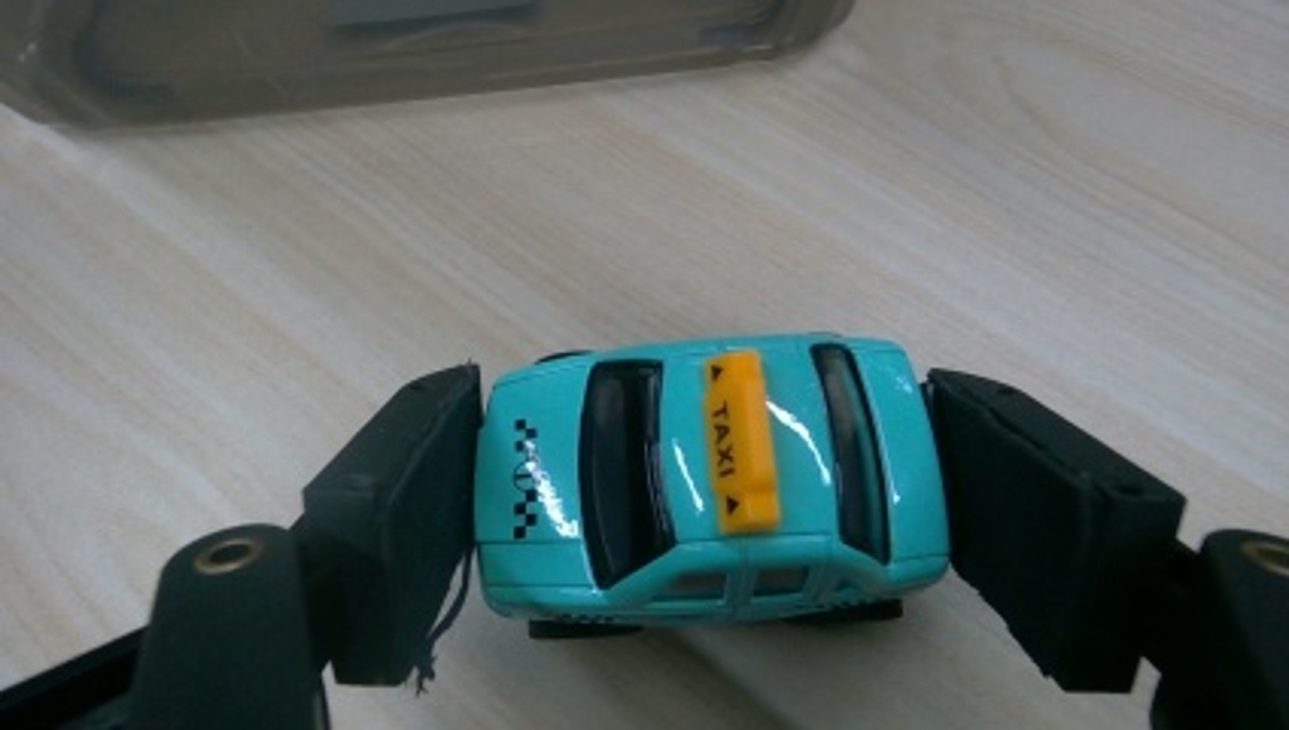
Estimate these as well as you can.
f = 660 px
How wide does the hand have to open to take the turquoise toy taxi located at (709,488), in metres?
0.033 metres
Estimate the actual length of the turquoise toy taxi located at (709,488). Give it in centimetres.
5.5 centimetres
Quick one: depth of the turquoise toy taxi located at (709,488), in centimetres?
7.3 centimetres
